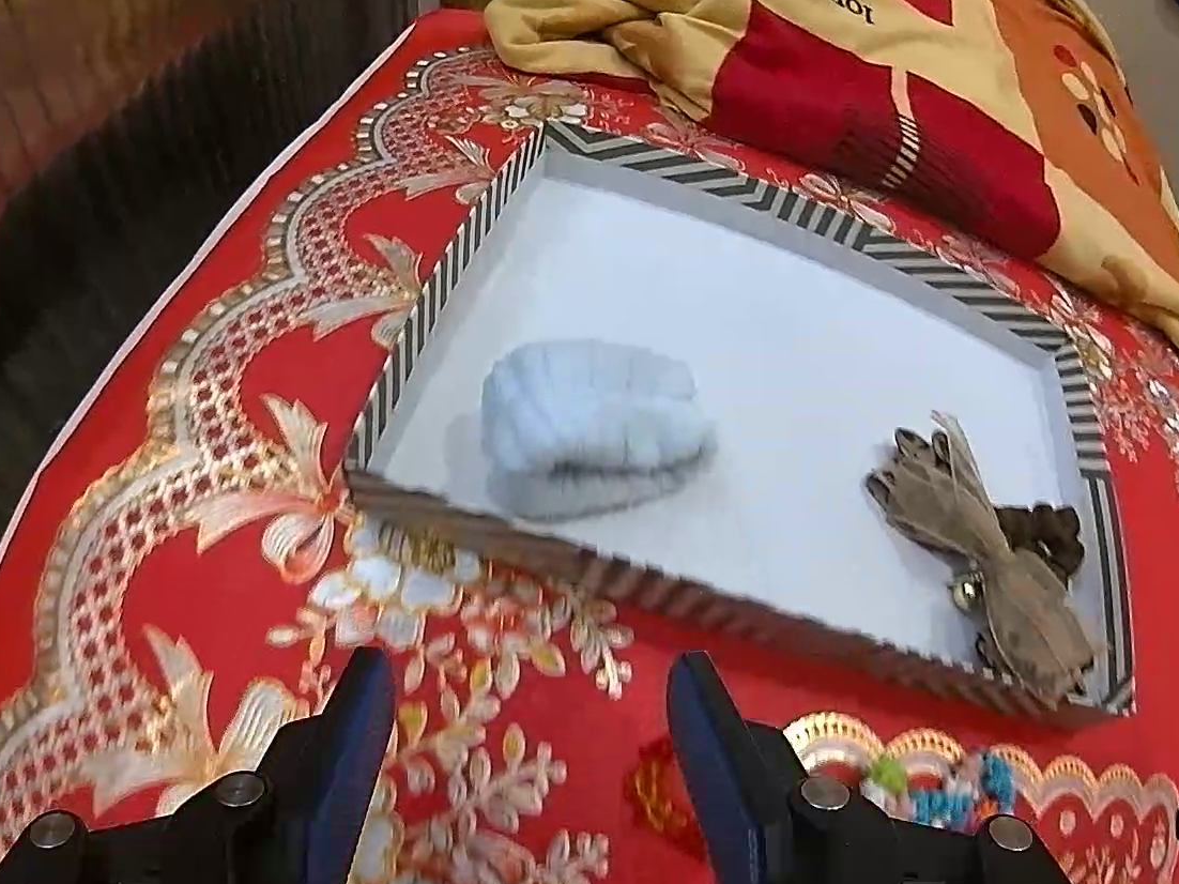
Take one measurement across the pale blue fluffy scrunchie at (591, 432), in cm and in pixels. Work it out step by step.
Real span ≈ 6.0 cm
Edges: (584, 339), (608, 512)
Span in pixels = sqrt((608 - 584)^2 + (512 - 339)^2) = 175 px
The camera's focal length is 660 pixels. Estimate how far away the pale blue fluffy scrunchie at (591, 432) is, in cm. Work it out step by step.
Distance = focal length * real span / span in pixels = 660 * 6.0 / 175 = 22.6 cm
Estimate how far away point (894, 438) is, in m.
0.27
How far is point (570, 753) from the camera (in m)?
0.20
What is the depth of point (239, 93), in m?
0.40
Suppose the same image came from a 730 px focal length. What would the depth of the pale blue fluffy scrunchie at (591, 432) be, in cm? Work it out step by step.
Distance = focal length * real span / span in pixels = 730 * 6.0 / 175 = 25.0 cm
